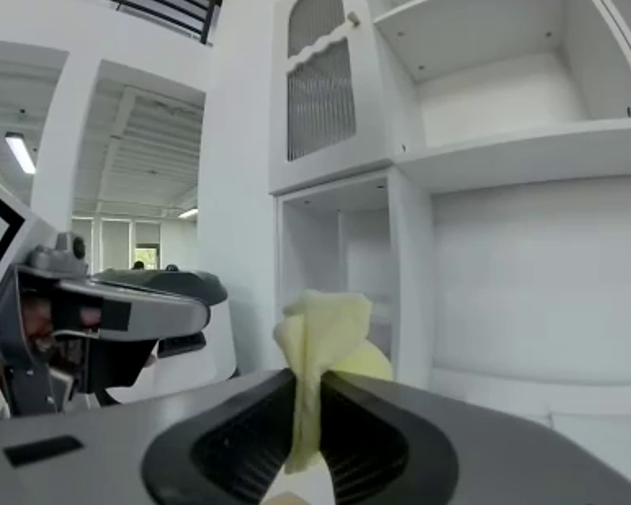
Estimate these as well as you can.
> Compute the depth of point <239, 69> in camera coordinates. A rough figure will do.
121 cm
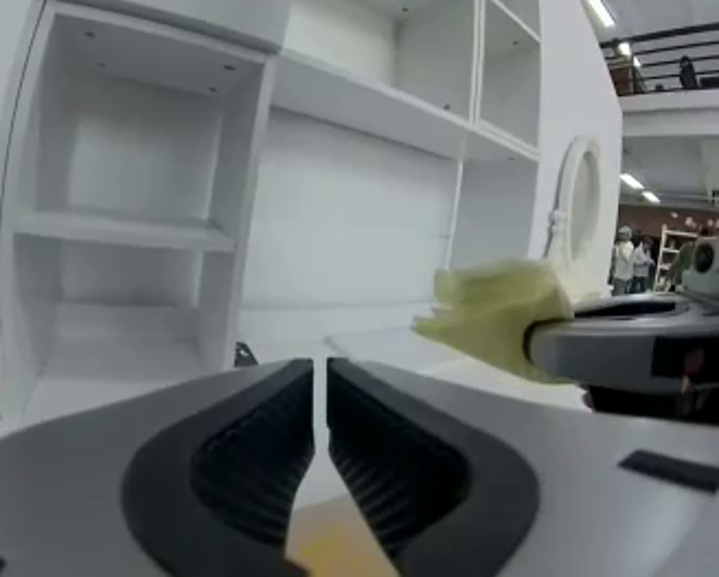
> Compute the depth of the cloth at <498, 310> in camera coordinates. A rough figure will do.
17 cm
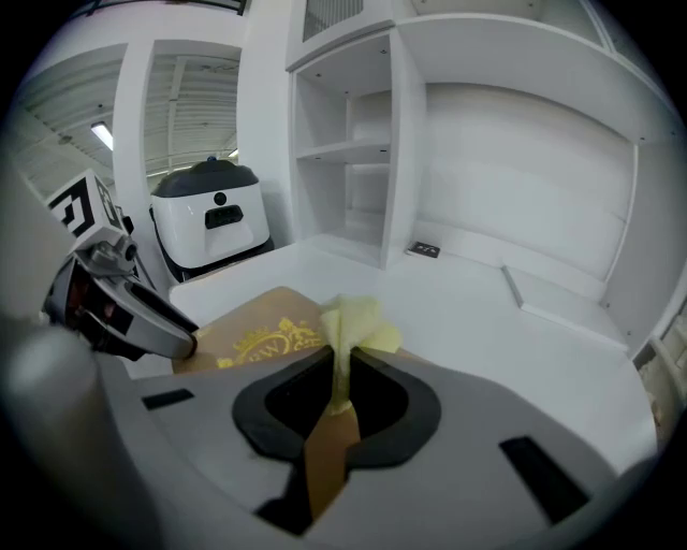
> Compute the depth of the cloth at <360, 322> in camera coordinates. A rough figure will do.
10 cm
